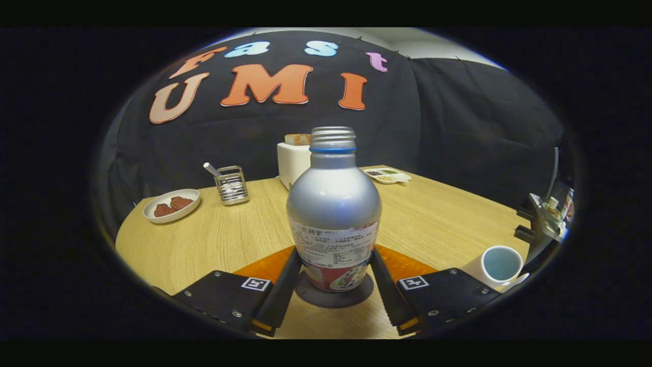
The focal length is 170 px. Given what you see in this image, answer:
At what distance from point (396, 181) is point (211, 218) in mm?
526

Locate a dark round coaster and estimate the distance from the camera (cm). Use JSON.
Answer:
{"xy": [333, 296], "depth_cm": 13.4}

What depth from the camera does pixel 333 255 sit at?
0.325ft

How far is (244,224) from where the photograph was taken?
0.947ft

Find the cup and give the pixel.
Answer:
(496, 265)

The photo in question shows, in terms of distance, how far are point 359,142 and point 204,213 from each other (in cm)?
63.2

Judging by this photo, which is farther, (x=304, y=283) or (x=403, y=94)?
(x=403, y=94)

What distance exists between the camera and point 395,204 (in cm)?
37.9

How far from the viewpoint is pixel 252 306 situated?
0.05 m

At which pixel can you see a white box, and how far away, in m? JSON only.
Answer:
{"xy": [293, 163], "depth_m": 0.378}

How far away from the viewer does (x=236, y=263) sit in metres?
0.19

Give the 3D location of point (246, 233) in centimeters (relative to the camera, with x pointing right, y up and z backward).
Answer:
(-14.8, -8.9, -26.3)

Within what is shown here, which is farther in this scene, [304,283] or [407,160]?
[407,160]

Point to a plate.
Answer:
(172, 205)

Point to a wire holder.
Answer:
[232, 186]

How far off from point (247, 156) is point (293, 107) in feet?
0.84

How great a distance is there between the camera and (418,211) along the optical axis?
34.0 cm

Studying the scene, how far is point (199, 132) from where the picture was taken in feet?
1.35

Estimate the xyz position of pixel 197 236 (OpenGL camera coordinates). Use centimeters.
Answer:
(-25.0, -10.0, -23.3)

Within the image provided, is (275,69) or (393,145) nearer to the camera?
(275,69)

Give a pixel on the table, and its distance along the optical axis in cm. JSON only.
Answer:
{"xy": [229, 239], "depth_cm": 24.1}

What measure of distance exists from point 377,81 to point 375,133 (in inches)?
11.39

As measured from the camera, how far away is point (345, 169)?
96 mm
